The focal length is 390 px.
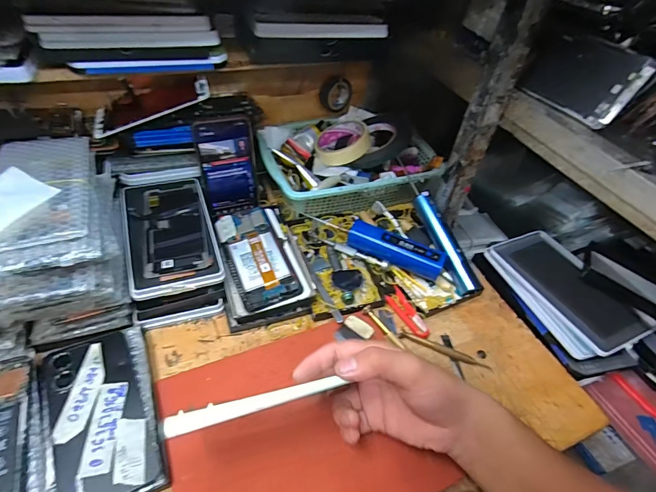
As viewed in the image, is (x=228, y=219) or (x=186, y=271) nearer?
(x=186, y=271)

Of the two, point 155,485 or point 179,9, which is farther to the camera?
point 179,9

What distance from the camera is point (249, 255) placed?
19.16 inches

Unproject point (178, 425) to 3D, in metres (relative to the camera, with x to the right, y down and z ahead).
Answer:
(-0.107, 0.129, 0.278)

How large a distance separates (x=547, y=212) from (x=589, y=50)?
42.0cm

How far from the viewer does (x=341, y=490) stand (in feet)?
1.11

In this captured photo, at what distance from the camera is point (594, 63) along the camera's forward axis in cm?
38.2

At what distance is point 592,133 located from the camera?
0.38 meters

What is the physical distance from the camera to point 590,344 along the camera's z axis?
0.42m

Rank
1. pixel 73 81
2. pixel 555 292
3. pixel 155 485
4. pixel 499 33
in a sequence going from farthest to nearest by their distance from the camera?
pixel 555 292 → pixel 73 81 → pixel 499 33 → pixel 155 485

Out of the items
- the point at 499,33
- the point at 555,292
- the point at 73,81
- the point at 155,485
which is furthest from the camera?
the point at 555,292

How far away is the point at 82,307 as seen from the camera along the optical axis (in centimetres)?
39.0

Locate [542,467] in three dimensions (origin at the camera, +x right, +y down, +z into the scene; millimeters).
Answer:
(168, 174, 303)

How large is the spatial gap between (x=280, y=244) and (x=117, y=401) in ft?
0.81

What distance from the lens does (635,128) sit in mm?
382

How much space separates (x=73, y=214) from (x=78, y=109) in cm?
22.4

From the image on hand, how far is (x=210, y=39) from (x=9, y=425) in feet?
1.38

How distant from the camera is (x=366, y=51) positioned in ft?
1.94

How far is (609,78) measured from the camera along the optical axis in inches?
14.75

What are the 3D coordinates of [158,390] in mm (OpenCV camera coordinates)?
(-170, 145, 388)

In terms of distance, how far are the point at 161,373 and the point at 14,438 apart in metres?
0.12

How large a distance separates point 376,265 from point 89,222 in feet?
1.09
